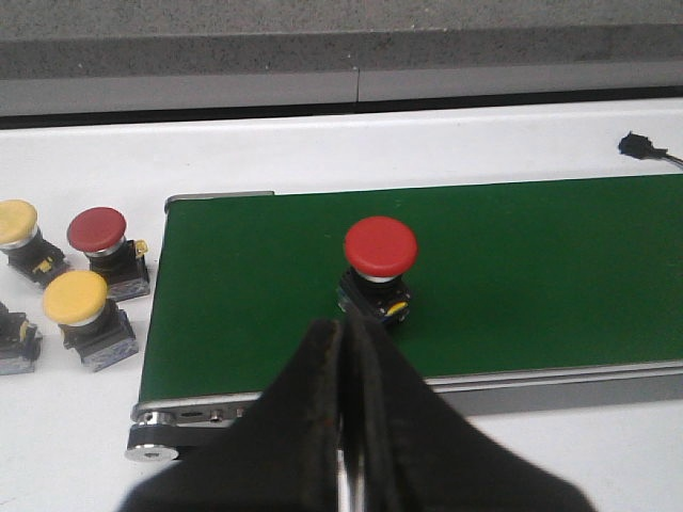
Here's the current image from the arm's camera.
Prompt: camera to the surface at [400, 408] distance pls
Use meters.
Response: 0.077 m

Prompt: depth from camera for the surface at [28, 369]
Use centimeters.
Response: 36.5 cm

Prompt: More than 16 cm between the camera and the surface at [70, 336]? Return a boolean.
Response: true

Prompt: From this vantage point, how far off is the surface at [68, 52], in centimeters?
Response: 46.0 cm

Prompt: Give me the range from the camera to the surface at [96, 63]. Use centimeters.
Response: 47.3 cm

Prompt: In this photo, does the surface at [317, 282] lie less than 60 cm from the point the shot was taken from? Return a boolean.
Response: true

